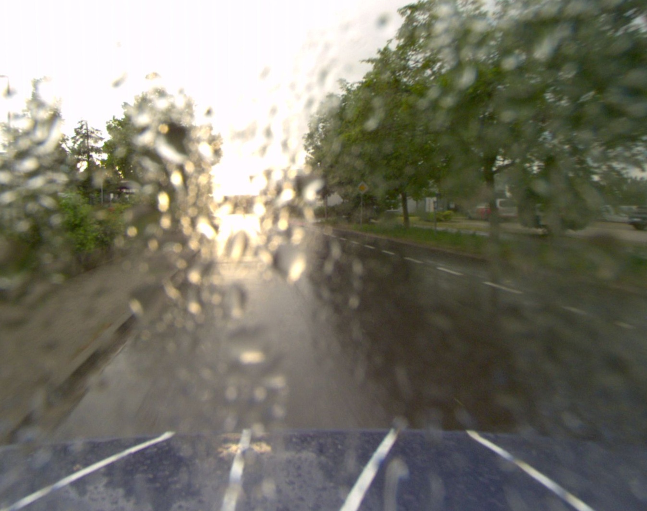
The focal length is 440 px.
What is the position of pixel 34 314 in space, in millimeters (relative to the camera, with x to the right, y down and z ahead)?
(-4274, 900, 5919)

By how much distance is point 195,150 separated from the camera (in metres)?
30.6

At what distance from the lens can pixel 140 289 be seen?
8.12 meters

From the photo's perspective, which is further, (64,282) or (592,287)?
(592,287)

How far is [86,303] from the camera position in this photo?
6.79 metres

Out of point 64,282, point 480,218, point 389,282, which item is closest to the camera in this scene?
point 64,282

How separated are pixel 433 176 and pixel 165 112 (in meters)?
21.3

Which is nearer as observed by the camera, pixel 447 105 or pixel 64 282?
pixel 64 282

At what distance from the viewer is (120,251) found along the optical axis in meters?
11.8

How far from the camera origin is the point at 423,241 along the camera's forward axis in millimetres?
16648

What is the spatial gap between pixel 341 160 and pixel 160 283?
1395 centimetres

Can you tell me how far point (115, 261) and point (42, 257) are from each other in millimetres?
3932

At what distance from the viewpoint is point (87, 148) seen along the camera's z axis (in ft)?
165

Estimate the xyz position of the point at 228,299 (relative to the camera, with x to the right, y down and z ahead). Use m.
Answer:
(-1.78, 0.79, 7.81)

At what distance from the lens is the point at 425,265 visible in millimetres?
12057

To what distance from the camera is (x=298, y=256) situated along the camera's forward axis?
14549mm

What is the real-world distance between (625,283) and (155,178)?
3266cm

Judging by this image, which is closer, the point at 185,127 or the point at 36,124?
the point at 36,124

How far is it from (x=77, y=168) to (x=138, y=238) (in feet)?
145

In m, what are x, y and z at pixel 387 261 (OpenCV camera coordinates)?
(1.63, 0.11, 12.90)

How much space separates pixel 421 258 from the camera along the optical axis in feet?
44.1

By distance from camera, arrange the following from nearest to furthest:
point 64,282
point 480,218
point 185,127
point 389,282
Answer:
1. point 64,282
2. point 389,282
3. point 185,127
4. point 480,218

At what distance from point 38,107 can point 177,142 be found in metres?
18.7
